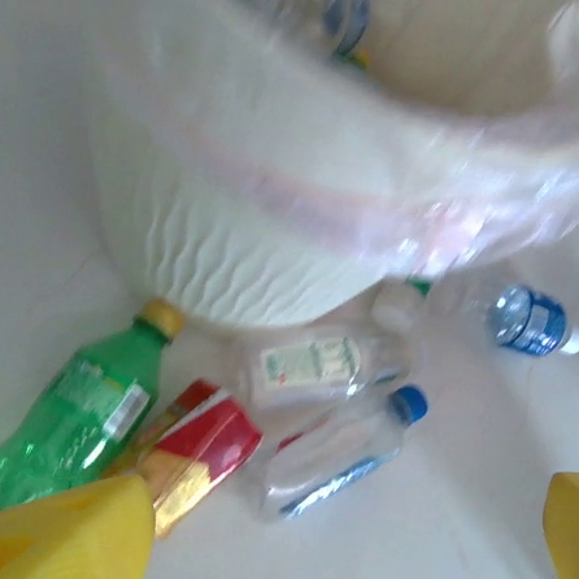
If the gripper were lined up over the green bottle at (92, 408) but meant to reach the blue cap at (409, 401), which way should it shift in the image, right or left? Right.
If the image is given a quarter turn clockwise, would the blue cap at (409, 401) end up above or below the green bottle at (92, 408)? Below.
